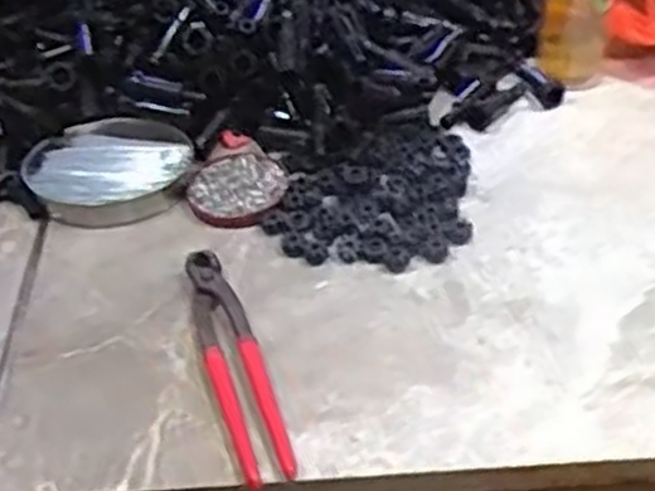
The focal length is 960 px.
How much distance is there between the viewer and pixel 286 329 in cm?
66.2

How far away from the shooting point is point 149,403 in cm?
61.2

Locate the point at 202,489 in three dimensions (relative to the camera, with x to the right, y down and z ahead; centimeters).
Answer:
(-7.5, 14.6, 56.8)

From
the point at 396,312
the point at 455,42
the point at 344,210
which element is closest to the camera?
the point at 396,312

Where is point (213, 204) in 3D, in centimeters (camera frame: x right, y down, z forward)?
(-9.0, -3.2, 75.0)

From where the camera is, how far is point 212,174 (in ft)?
2.548

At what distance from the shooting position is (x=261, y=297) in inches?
26.78

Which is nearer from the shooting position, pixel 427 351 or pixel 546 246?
pixel 427 351

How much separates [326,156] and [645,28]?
293 millimetres

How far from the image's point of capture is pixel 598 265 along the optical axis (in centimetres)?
68.8

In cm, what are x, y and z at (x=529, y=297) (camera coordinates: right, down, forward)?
(14.0, 3.6, 66.8)

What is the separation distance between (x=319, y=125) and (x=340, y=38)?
0.310ft

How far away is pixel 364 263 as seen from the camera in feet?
2.289

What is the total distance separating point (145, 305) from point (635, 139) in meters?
0.420

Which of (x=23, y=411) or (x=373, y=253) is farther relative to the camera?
(x=373, y=253)

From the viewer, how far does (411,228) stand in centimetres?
71.4

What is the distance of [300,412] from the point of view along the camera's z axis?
605mm

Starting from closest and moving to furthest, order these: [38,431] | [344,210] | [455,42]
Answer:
[38,431]
[344,210]
[455,42]

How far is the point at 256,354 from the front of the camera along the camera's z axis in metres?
0.628

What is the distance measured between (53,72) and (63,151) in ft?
0.268

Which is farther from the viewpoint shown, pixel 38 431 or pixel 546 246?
pixel 546 246

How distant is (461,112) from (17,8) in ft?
1.355

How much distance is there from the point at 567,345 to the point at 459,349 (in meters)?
0.071
